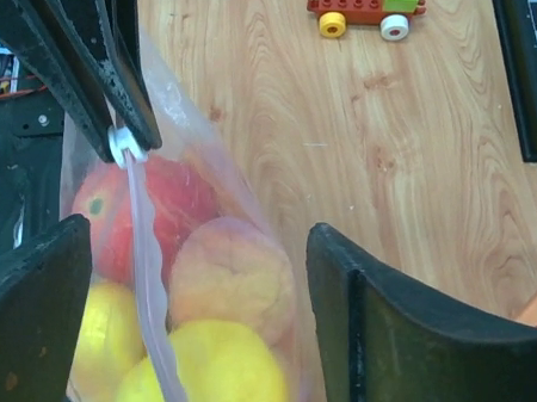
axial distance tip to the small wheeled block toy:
38.6 centimetres.
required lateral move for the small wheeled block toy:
Right.
